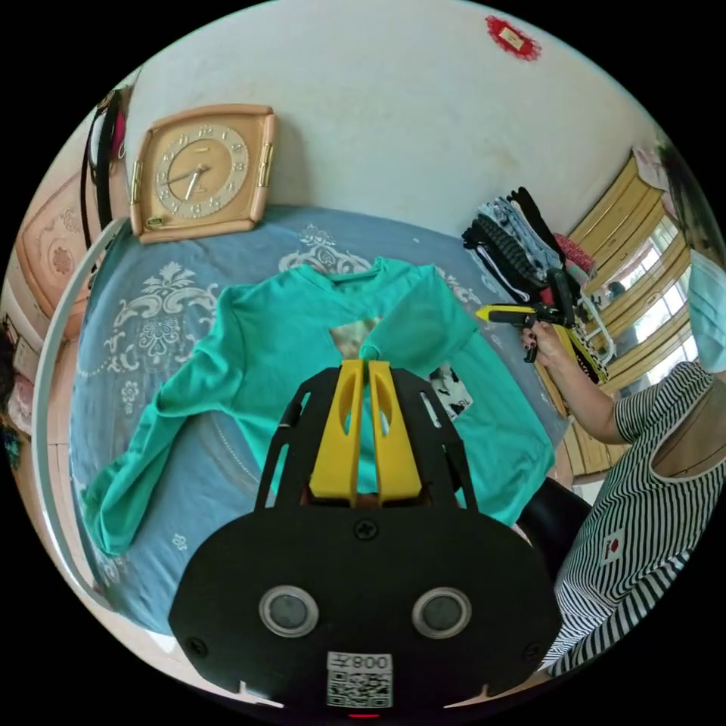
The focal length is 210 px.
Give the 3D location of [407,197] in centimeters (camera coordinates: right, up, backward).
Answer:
(18.2, 74.1, -72.3)

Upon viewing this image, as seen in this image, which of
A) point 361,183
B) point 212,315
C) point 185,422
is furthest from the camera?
point 361,183

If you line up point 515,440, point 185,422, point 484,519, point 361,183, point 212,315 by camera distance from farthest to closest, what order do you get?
point 361,183, point 515,440, point 212,315, point 185,422, point 484,519

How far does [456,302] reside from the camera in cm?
62.6

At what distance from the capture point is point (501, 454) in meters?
0.437

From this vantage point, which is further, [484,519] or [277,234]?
[277,234]

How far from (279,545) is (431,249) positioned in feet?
3.203

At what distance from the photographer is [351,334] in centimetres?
45.0

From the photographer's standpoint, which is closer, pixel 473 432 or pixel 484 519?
pixel 484 519

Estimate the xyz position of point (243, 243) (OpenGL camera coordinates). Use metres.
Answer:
(-0.343, 0.356, -0.475)

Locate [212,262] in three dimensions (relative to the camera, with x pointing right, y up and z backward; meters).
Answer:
(-0.387, 0.272, -0.415)

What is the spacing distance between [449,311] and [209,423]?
0.651m

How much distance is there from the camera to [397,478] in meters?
0.065

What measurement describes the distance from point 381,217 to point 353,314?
61.7 centimetres

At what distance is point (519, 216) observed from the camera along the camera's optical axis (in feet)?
2.111

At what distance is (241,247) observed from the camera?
46.6 cm

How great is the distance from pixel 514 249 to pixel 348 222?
0.733 m

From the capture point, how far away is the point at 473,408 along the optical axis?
0.476 m

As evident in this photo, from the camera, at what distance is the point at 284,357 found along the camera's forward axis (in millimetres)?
373

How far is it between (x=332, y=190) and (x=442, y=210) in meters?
0.536

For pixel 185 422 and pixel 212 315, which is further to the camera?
pixel 212 315

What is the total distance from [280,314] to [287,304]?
31 millimetres

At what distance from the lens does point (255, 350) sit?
353 millimetres
